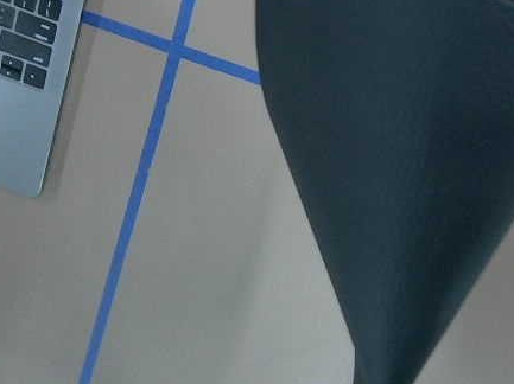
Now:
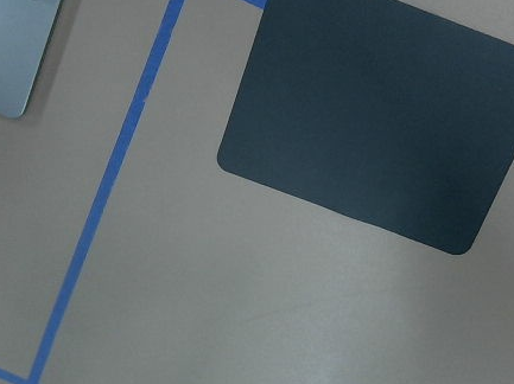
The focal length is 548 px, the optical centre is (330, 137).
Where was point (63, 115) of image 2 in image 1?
[76, 191]
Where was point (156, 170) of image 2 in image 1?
[164, 233]
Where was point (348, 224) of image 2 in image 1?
hidden
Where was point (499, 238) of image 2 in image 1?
[490, 272]
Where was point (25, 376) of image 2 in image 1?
out of view
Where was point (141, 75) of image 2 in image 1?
[143, 149]
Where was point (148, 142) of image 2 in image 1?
[155, 209]
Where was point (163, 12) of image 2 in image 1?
[156, 91]
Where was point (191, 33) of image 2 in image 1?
[184, 108]
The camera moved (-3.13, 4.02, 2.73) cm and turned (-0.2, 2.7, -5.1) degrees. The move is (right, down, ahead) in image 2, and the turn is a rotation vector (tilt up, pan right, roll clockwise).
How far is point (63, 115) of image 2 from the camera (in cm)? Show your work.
Same point in image 1: (76, 191)
Lens distortion: small
Without the rotation = (76, 191) rotated by (0.2, -2.7, 5.1) degrees = (40, 166)
Shift in y = 166 - 115 = 51 px
Pixels from centre = 166 - 137 = 29 px
Depth = (focal length · move down - pixels from centre · move ahead) / shift = (548 · 4.02 - 29 · 2.73) / 51 = (2202.96 - 79.17) / 51 = 2123.79 / 51 = 41.6 cm
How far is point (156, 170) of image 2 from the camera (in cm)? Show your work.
Same point in image 1: (164, 233)
Lens distortion: small
Without the rotation = (164, 233) rotated by (0.2, -2.7, 5.1) degrees = (128, 216)
Shift in y = 216 - 170 = 46 px
Pixels from centre = 216 - 137 = 79 px
Depth = (focal length · move down - pixels from centre · move ahead) / shift = (548 · 4.02 - 79 · 2.73) / 46 = (2202.96 - 215.67) / 46 = 1987.29 / 46 = 43.2 cm
